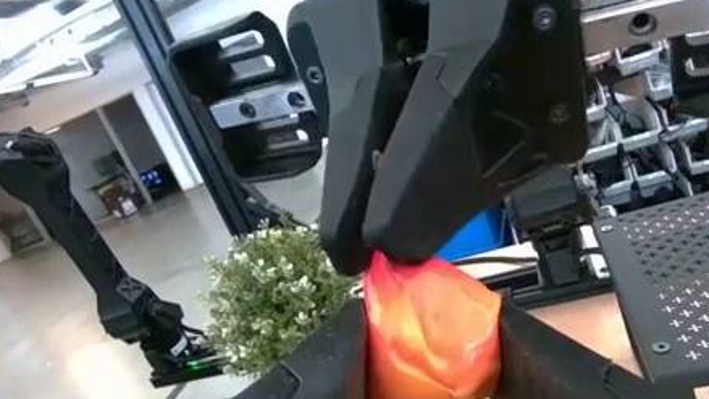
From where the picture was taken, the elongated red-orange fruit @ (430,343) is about 8.8cm away.
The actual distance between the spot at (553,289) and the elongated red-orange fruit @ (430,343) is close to 56.8cm.
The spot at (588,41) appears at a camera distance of 13.6cm.
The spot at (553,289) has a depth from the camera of 60.4cm.
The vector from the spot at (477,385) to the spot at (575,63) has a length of 8.3cm.
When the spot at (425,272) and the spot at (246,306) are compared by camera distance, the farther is the spot at (246,306).
